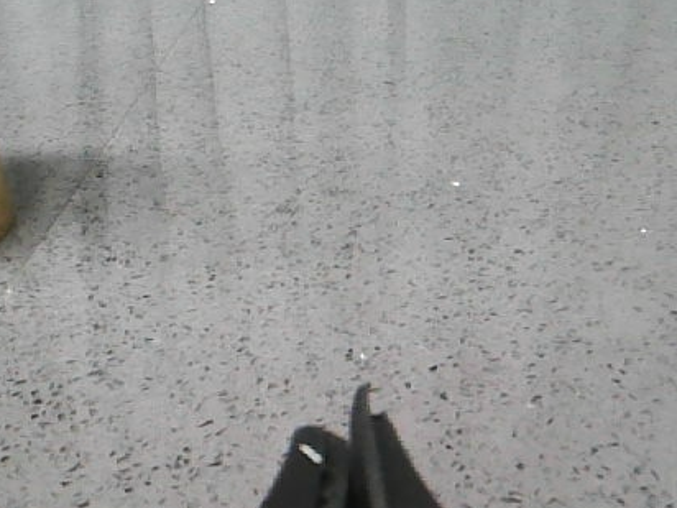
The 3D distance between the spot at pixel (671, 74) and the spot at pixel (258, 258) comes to 24 cm.
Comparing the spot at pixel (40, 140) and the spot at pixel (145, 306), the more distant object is the spot at pixel (40, 140).
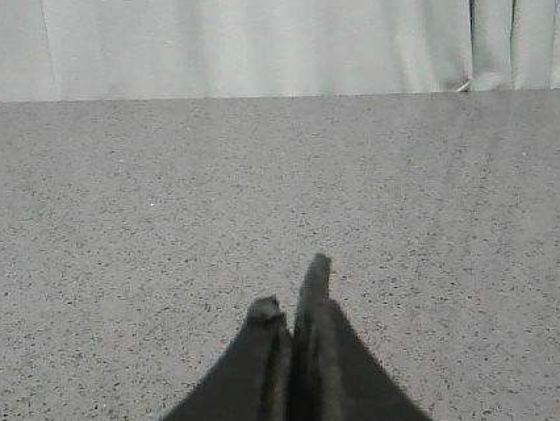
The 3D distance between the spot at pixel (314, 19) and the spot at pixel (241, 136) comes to 19 cm.
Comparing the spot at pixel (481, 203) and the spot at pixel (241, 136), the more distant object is the spot at pixel (241, 136).
